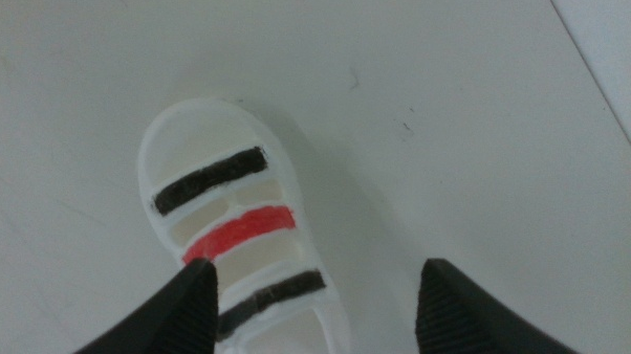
fingertips—the shoe seen at <235, 228> distance?

Approximately 6.3cm.

